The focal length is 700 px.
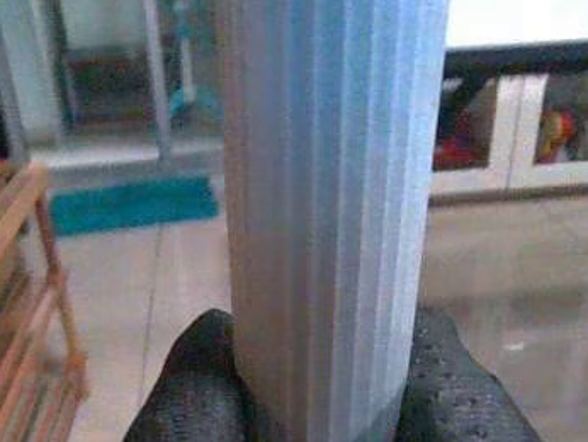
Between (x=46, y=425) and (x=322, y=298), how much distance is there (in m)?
1.232

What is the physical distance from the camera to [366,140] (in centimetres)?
6.4

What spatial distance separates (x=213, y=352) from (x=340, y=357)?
0.019 metres

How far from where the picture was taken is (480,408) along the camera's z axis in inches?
2.73

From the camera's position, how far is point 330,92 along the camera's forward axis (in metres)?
0.062

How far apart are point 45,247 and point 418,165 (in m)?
1.171

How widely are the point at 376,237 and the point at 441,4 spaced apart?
0.073 ft

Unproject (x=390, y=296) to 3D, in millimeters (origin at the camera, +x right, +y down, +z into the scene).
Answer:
(10, 8, 69)

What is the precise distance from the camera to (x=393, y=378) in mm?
73

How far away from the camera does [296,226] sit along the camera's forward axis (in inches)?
2.59

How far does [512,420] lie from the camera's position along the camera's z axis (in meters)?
0.070

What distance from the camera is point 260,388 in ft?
0.247

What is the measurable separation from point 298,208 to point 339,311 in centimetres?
1.1

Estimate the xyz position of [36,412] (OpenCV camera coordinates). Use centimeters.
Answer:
(-48.7, 35.9, 122.7)

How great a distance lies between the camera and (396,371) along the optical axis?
73mm

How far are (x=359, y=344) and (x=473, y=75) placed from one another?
62.9 centimetres

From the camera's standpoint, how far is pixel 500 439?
64mm

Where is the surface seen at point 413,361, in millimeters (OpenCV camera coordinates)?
(14, 16, 78)
